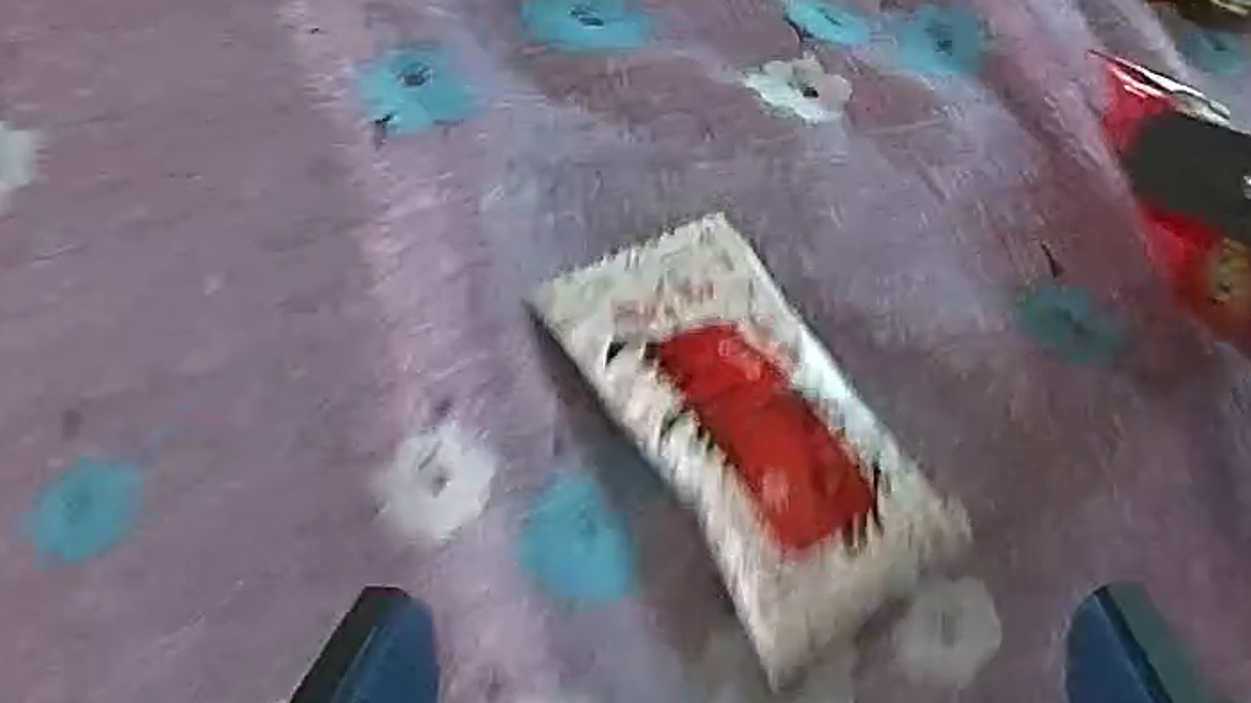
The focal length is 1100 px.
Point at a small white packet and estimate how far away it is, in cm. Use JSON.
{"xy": [826, 524], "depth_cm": 16.6}
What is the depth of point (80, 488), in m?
0.149
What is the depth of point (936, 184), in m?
0.215
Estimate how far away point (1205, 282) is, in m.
0.207
